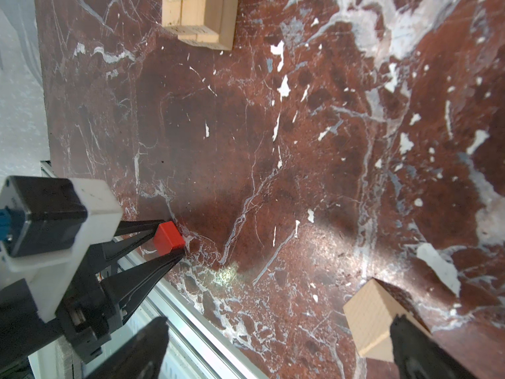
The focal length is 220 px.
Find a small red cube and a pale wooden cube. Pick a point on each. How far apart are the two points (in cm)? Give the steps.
Small red cube: pixel (168, 237), depth ≈ 23.5 cm
Pale wooden cube: pixel (370, 319), depth ≈ 12.4 cm
Difference in the image plane ≈ 16.8 cm
Depth difference = 23.5 − 12.4 = 11.1 cm
Distance = √(difference in the image plane² + depth difference²) = √(16.8² + 11.1²) = 20.1 cm
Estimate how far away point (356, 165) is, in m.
0.131
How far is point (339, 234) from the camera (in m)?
0.143
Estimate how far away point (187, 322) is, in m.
0.261
